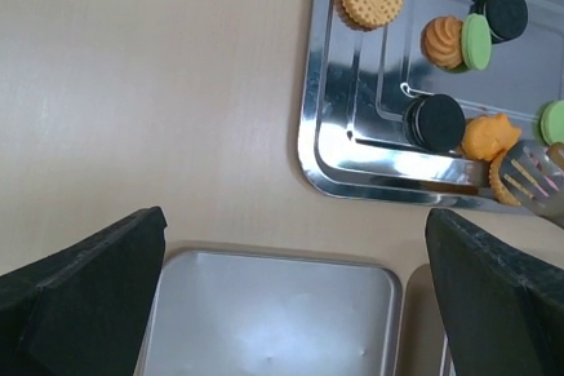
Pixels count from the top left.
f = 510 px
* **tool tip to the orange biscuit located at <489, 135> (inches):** 12
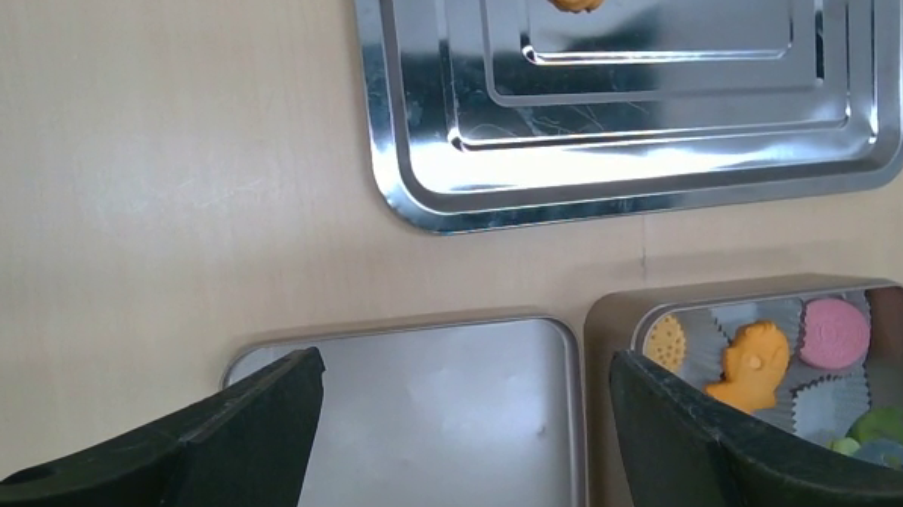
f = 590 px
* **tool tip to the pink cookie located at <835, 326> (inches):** 12
